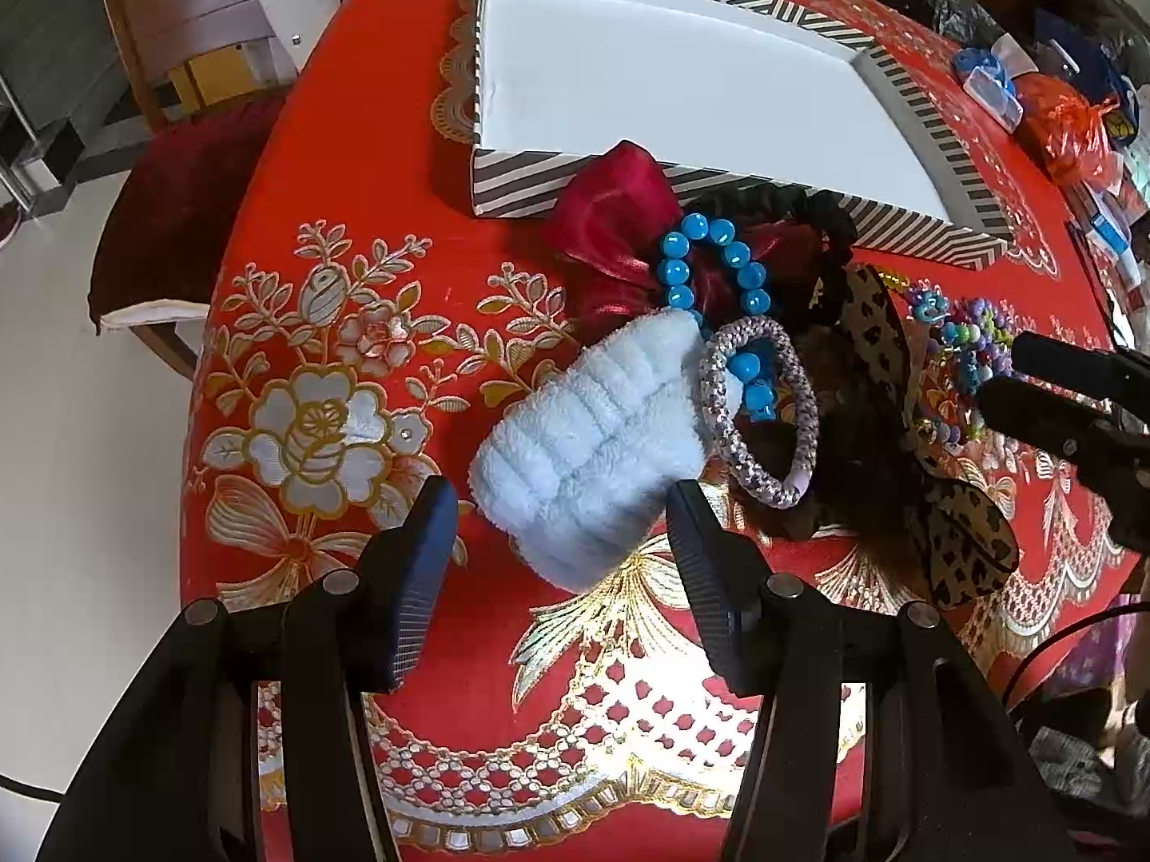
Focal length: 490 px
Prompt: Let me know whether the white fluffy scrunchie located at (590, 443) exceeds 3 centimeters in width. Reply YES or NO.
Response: YES

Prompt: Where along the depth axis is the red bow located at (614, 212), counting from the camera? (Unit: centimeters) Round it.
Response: About 15 centimeters

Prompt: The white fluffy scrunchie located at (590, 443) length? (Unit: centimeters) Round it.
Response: About 7 centimeters

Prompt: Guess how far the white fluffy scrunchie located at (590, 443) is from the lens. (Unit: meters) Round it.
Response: About 0.12 meters

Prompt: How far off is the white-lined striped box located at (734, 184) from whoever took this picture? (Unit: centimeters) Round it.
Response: About 17 centimeters

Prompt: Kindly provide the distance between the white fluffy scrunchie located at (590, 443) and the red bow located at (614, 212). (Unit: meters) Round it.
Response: About 0.08 meters

